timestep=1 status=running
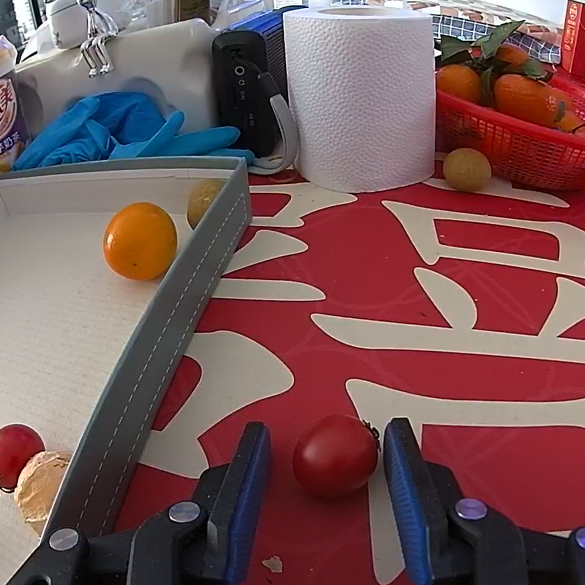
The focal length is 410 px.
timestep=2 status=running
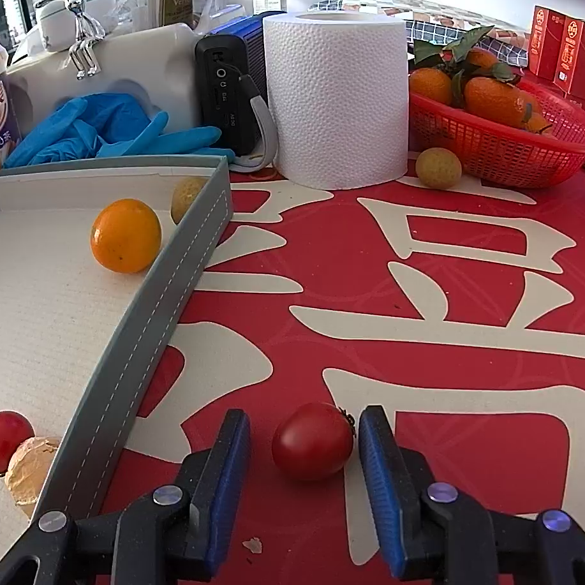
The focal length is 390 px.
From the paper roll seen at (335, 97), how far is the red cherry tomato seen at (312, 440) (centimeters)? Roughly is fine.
16 cm
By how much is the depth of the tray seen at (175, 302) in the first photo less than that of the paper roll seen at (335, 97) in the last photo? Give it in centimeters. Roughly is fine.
4 cm
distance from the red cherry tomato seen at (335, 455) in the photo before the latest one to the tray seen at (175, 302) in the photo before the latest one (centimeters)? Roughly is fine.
8 cm
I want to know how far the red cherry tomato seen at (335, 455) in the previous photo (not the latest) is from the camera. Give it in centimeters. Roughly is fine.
11 cm
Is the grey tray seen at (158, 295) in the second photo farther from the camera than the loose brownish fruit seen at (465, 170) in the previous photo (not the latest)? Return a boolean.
false
